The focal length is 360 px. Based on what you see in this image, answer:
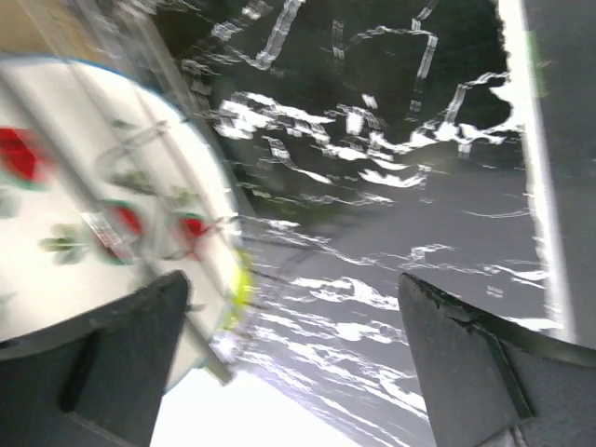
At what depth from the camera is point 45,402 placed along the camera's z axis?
6.4cm

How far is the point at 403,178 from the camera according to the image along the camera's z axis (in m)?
0.19

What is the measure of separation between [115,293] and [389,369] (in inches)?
9.89

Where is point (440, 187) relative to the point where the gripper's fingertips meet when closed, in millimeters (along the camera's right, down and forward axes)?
(72, -39, 31)

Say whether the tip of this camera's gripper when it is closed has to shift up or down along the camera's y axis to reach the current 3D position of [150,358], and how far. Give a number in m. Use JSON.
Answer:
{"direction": "down", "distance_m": 0.021}

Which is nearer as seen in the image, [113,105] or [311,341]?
[113,105]

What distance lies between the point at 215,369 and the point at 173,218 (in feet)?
0.37

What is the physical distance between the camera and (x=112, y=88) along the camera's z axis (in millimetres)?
225

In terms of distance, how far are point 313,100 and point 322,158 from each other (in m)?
0.04

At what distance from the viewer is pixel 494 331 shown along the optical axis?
0.270ft

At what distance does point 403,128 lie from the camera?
0.571 ft

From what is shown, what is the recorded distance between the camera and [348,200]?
0.767 ft

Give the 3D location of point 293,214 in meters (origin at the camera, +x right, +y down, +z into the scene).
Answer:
(-0.004, -0.010, 0.290)

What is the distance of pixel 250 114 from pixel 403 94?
11.9 centimetres

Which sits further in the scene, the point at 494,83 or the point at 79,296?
the point at 79,296

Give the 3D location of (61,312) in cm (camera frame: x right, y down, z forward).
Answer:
(-12.7, 4.6, 19.2)

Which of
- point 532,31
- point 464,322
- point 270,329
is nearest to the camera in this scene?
point 464,322

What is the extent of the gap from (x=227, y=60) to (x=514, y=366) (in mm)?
225

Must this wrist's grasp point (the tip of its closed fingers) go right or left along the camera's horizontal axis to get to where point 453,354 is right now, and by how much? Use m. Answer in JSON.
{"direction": "right", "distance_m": 0.044}

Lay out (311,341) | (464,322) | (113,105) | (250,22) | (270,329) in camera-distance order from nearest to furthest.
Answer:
(464,322), (250,22), (113,105), (311,341), (270,329)

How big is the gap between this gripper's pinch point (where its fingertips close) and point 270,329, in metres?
0.40

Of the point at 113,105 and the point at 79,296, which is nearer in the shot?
the point at 79,296

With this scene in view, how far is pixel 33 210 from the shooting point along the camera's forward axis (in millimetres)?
185

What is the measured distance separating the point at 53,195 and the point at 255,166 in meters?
0.14

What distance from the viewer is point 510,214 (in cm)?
16.3

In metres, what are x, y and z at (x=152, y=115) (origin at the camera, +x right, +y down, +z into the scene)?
(-0.101, -0.076, 0.249)

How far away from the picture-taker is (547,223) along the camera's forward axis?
0.15 meters
